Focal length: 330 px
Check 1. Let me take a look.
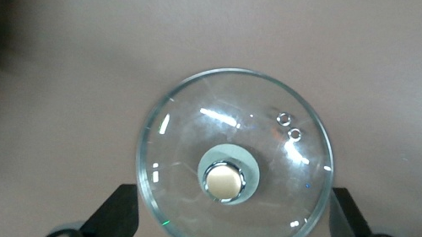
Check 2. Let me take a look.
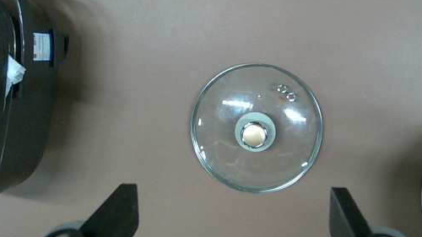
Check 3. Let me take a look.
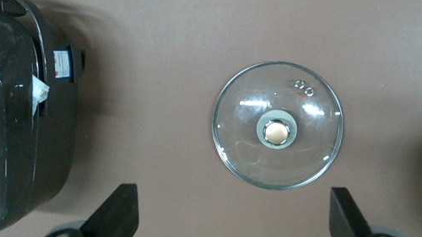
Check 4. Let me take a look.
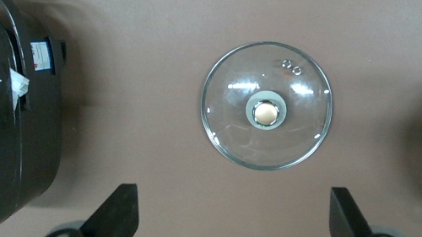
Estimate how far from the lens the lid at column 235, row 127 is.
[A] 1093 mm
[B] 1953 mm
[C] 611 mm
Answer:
[C]
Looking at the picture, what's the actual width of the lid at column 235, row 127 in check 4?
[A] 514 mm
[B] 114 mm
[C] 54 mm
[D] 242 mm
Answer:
[D]
